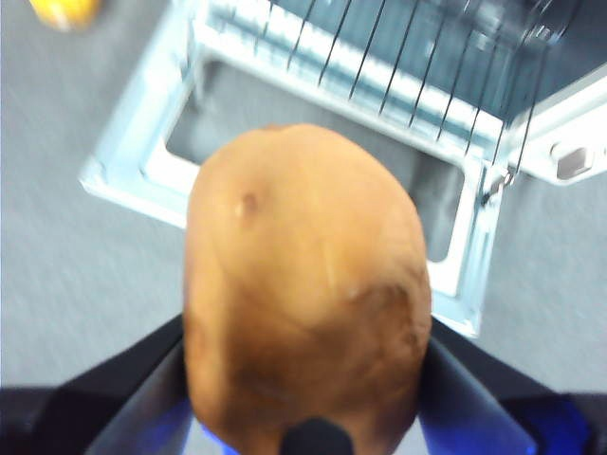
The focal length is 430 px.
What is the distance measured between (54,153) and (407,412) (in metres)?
0.31

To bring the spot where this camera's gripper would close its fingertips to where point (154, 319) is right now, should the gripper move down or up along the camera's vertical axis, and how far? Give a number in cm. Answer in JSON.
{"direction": "down", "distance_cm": 3.7}

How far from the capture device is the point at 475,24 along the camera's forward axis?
380 millimetres

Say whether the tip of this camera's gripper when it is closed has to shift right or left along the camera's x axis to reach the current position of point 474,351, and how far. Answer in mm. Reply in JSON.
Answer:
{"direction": "right", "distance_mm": 37}

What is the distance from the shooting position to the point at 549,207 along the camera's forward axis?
1.364 feet

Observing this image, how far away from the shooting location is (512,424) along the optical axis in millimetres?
73

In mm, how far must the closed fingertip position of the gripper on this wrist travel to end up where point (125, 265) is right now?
229

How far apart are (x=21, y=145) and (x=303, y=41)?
217 millimetres

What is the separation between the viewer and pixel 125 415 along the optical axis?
0.07 m

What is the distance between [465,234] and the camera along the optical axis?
1.142 feet

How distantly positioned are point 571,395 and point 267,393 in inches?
1.94

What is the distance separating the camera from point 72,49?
12.77 inches

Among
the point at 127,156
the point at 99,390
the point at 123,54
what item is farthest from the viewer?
the point at 123,54

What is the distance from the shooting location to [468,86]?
0.37 metres

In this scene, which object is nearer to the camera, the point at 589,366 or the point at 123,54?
the point at 123,54

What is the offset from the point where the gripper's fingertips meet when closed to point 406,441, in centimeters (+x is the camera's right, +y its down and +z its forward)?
(7.3, 13.9, 21.3)

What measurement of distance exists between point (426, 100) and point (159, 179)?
216 millimetres

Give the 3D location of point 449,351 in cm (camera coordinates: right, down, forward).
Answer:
(3.1, 2.9, 9.8)

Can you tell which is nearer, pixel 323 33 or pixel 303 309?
pixel 303 309

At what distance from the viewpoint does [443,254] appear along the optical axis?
351 millimetres

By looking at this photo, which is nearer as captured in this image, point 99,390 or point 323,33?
point 99,390

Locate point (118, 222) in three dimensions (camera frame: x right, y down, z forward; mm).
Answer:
(-141, -3, 313)

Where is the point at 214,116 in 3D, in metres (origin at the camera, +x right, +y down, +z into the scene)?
(-0.078, -0.089, 0.347)

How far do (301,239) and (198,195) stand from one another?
0.03 m

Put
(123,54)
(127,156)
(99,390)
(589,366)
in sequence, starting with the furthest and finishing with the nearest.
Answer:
(589,366)
(123,54)
(127,156)
(99,390)

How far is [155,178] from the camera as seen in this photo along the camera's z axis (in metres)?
0.31

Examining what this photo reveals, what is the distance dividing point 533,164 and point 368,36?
179mm
